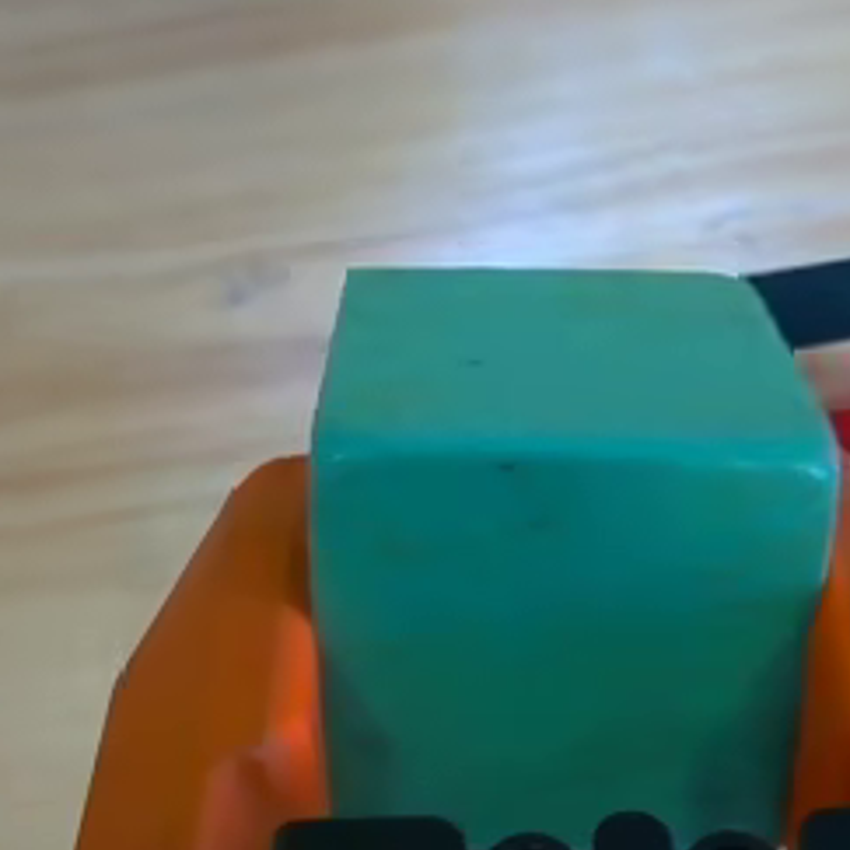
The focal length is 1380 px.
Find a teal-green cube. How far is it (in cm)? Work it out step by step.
Pixel: (571, 463)
Opposite edges: (313, 559), (827, 559)
Size in pixels = 827 - 313 = 514 px
True size ≈ 4.1 cm
Depth = focal length · true size / size in pixels = 1380 · 4.1 / 514 = 11.0 cm
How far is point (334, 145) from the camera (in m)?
0.299
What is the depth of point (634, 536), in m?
0.108
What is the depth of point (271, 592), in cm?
11.4
